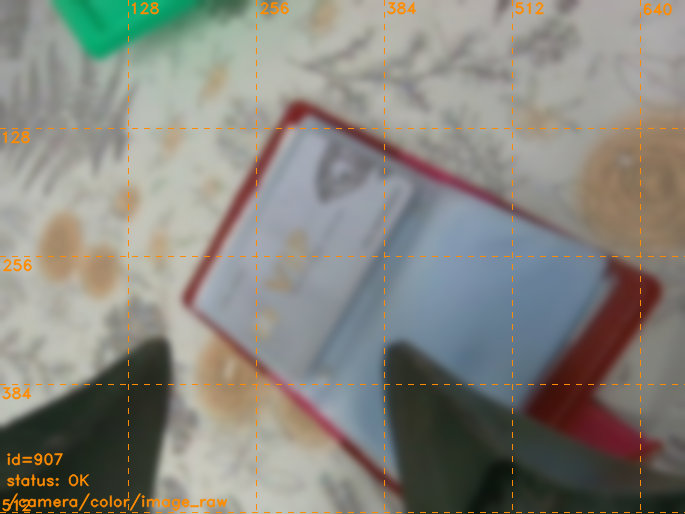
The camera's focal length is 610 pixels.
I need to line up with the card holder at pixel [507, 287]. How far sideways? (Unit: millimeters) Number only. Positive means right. 73
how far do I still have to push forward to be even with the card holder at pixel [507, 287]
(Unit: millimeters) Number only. 40
